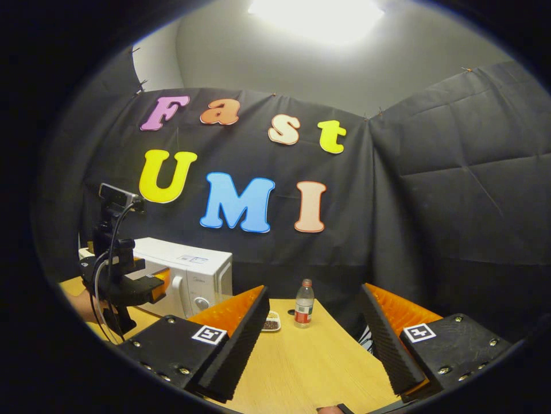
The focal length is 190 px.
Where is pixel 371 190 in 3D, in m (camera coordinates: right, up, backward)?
(0.536, 0.113, -0.931)

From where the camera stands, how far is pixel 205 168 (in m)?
0.903

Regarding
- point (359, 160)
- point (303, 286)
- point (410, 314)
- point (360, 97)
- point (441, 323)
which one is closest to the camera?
point (441, 323)

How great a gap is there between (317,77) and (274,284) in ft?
6.140

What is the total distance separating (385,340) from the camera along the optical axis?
61 millimetres

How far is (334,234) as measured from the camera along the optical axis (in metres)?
0.925

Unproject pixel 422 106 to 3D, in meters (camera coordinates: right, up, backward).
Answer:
(0.652, 0.565, -0.536)

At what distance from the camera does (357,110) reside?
1.212m

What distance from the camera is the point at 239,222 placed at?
886mm

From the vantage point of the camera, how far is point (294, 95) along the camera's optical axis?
1.212 m

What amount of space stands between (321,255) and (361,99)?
148.6cm

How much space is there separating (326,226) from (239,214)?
17.65 inches

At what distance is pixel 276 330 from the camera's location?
47.6cm

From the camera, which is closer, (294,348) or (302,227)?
(294,348)

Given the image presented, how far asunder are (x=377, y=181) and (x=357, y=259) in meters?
0.501

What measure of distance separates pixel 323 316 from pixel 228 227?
619mm

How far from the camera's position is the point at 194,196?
2.866ft

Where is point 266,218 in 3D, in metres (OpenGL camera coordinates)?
(-0.047, -0.065, -0.902)

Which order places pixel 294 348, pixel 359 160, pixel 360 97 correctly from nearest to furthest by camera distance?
pixel 294 348
pixel 359 160
pixel 360 97

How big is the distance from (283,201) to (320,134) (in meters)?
0.543

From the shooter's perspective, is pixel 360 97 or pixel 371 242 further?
pixel 360 97

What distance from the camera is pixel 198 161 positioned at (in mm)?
902

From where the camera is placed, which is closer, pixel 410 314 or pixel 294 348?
pixel 410 314
